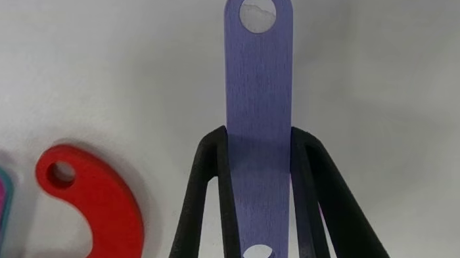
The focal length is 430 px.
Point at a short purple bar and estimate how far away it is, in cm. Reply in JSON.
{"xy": [258, 125], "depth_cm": 12.3}
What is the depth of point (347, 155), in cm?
15.3
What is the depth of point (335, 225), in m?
0.10
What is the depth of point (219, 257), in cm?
16.3
